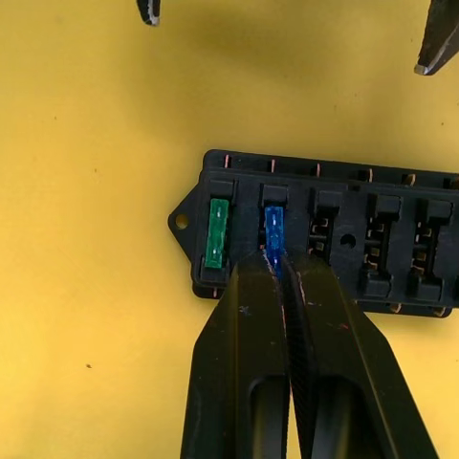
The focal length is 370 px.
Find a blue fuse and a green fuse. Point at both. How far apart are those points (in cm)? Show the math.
Blue fuse: pixel (273, 227), depth ≈ 10.8 cm
Green fuse: pixel (216, 233), depth ≈ 11.0 cm
Gap across the image ≈ 1.7 cm
Depth gap = 11.0 - 10.8 = 0.2 cm
Total distance = √(gap across the image² + depth gap²) = √(1.7² + 0.2²) = 1.7 cm
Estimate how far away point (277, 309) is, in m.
0.07
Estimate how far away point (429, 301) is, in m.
0.11
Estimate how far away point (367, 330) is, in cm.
6.6
